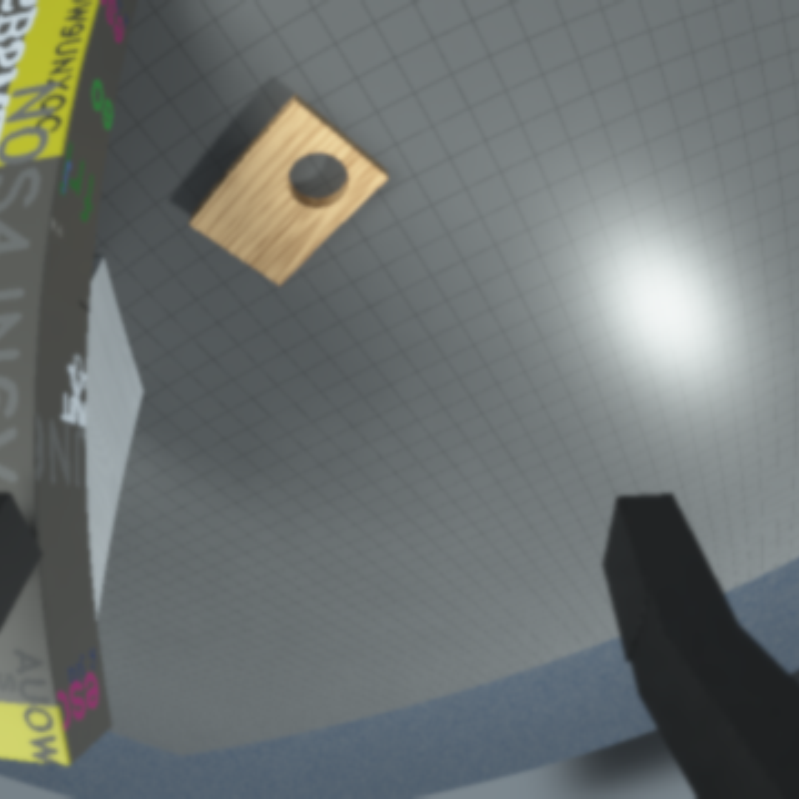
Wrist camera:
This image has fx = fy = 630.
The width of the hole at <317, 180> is 2.2 cm.
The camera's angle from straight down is 45 degrees.
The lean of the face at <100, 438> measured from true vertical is 0 degrees.
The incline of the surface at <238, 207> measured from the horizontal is 0 degrees.
